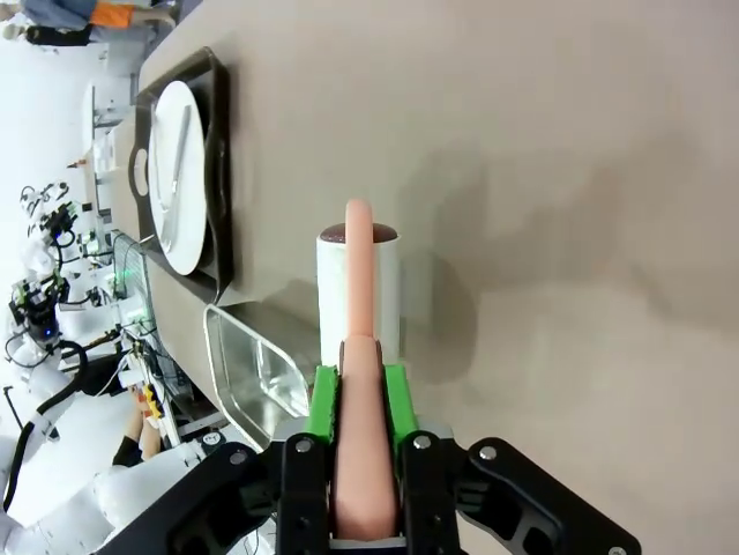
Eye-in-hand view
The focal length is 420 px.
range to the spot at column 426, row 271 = 0.246 meters
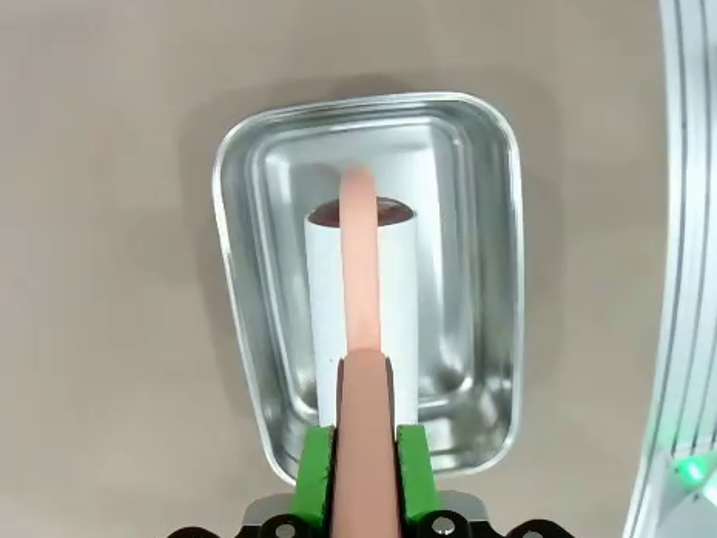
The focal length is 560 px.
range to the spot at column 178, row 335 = 0.295 meters
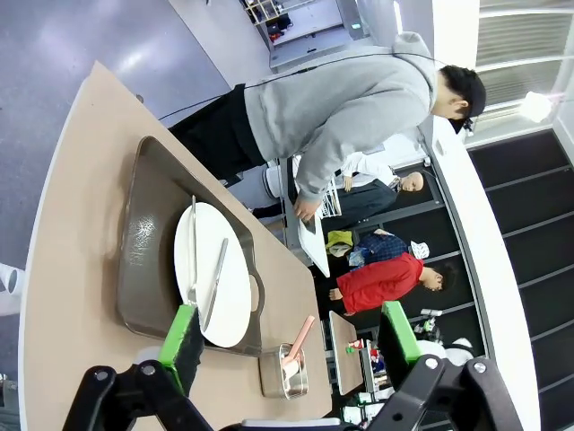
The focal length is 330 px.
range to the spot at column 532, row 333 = 2.785 meters
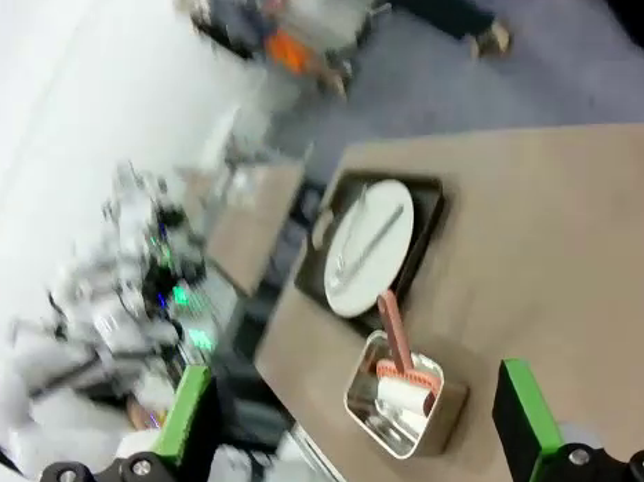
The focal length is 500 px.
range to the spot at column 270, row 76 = 4.971 meters
